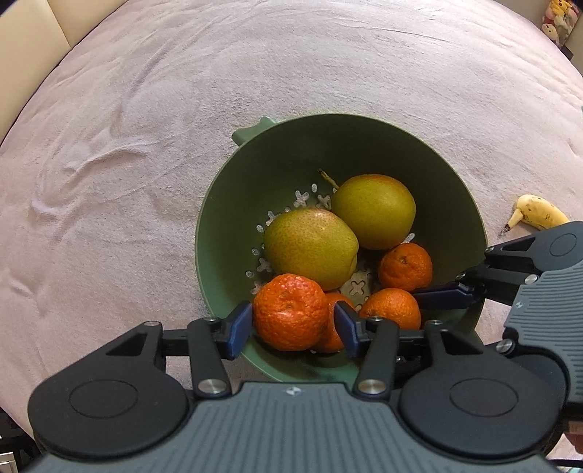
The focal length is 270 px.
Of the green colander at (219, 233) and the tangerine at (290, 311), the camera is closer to the tangerine.
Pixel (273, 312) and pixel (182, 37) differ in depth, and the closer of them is pixel (273, 312).
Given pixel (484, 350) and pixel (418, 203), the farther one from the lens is pixel (418, 203).
